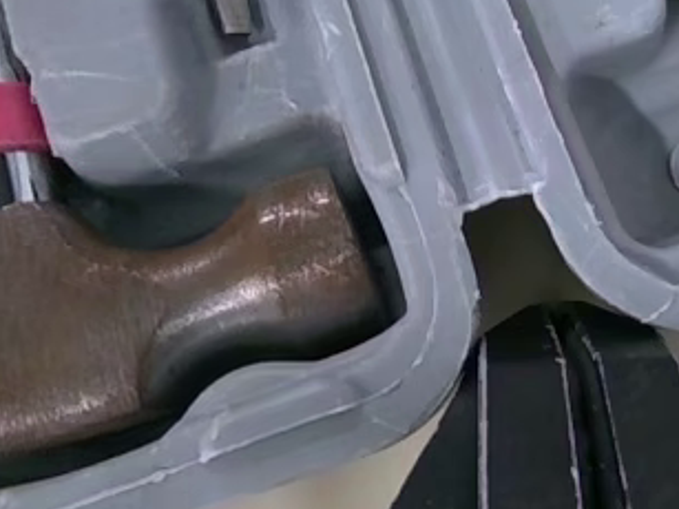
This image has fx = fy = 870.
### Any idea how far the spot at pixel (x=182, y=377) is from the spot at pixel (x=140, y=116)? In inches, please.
1.1 in

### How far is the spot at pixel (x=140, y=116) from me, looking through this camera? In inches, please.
3.8 in

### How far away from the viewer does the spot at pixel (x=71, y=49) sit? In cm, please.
9.9 cm

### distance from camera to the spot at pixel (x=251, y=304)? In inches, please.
3.4 in

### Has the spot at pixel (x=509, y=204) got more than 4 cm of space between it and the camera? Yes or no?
yes

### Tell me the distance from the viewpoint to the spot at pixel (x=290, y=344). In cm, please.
8.7 cm

